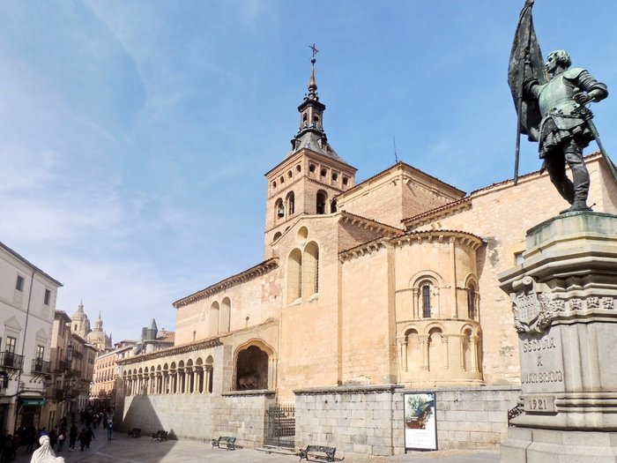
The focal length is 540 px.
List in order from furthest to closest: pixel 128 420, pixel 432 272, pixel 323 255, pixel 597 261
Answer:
pixel 128 420 > pixel 323 255 > pixel 432 272 > pixel 597 261

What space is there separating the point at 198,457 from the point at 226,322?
58.7ft

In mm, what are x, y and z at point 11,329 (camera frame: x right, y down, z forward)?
(-14808, 4870, 26672)

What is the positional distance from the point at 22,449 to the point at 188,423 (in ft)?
27.0

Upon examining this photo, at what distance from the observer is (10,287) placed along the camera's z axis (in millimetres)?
26812

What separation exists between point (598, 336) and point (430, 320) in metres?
16.6

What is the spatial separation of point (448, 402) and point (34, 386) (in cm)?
2556

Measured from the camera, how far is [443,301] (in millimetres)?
21297

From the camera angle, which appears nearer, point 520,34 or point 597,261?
point 597,261

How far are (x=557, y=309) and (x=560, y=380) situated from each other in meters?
0.65

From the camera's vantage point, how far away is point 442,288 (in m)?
21.4

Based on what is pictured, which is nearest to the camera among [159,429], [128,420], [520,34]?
[520,34]

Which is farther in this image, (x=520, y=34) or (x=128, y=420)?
(x=128, y=420)

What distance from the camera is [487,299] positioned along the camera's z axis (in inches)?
867

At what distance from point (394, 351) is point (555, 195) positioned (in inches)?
347

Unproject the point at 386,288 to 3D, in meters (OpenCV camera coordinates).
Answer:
(3.26, 2.40, 22.42)

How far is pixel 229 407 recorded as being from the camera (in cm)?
2472

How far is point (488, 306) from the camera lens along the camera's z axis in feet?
71.9

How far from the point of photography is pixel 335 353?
23938mm

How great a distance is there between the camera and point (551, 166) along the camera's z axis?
235 inches

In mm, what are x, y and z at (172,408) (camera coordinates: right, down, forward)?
(-7982, 10384, 31406)

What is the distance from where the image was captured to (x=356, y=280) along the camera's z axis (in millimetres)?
24266

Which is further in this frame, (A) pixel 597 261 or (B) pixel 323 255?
(B) pixel 323 255
